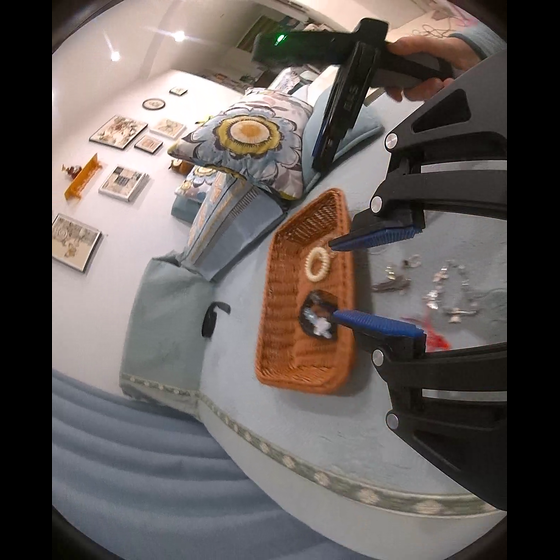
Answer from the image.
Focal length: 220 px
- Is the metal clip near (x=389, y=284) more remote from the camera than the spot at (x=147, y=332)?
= no
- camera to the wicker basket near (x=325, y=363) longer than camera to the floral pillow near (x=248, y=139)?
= no
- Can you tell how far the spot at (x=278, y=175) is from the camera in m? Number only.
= 0.505
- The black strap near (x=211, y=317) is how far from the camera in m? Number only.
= 0.986
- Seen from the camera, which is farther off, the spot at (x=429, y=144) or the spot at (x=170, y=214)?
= spot at (x=170, y=214)
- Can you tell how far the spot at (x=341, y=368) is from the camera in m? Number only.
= 0.201
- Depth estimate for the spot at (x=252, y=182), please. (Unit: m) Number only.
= 0.536
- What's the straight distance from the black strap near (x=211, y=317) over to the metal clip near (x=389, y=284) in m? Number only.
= 0.899
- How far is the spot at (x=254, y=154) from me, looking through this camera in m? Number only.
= 0.474
